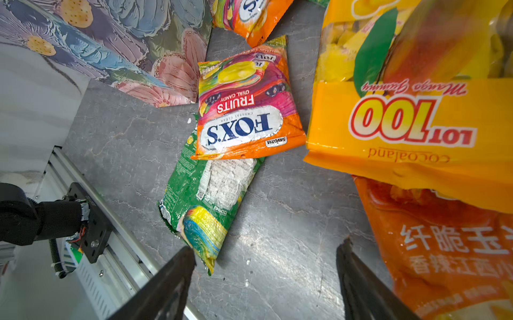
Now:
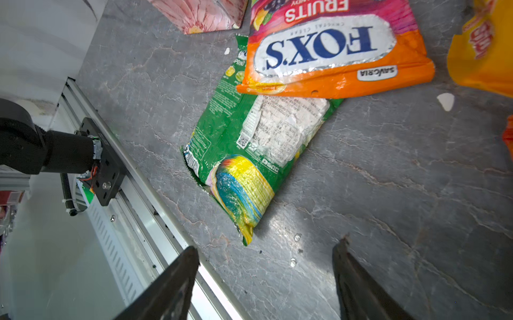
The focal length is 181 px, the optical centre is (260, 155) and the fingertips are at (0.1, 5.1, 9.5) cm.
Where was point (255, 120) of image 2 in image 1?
[207, 178]
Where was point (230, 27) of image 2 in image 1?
[188, 102]
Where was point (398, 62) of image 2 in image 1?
[286, 134]
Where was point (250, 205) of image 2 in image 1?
[209, 243]
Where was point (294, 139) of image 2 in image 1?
[234, 189]
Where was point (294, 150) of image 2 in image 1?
[235, 197]
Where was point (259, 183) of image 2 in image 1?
[213, 225]
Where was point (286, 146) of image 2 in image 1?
[229, 195]
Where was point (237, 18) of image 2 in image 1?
[192, 97]
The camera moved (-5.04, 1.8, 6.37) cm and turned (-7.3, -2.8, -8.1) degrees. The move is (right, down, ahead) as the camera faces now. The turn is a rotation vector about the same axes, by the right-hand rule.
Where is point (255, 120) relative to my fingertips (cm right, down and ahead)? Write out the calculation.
In image 1: (207, 178)
Lens distortion: small
With the camera's turn undone = (207, 178) rotated by (7.3, 2.8, 8.1) degrees = (216, 148)
Parallax in x = 216 - 255 = -39 px
Pixels from centre = 216 - 260 = -44 px
Depth = (focal length * move right - pixels from centre * move ahead) / parallax = (181 * (-5.04) - (-44) * 6.37) / (-39) = (-912.24 - (-280.28)) / (-39) = -631.96 / (-39) = 16.2 cm
Right of the camera ~ -0.5 cm
Down from the camera ~ -2.9 cm
From the fingertips = (right, down, depth) - fingertips = (-0.5, -2.9, 16.2) - (0.1, 5.1, 9.5) = (-0.6, -8.0, 6.7) cm
If I closed now, would that point be between the fingertips? no
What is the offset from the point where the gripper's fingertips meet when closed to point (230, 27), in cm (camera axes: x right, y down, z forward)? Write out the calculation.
In image 1: (188, 102)
Lens distortion: small, but non-square pixels can throw off triangulation
Depth ~ 22.7 cm
Right of the camera ~ -3.8 cm
Down from the camera ~ -15.1 cm
From the fingertips = (right, down, depth) - fingertips = (-3.8, -15.1, 22.7) - (0.1, 5.1, 9.5) = (-3.9, -20.2, 13.2) cm
If I closed now, would that point be between the fingertips? no
